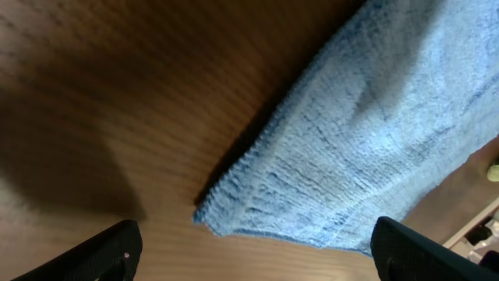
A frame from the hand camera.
For the TCP to aim directly at the blue cloth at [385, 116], the required in-plane correction is three inches to the right and one inch up.
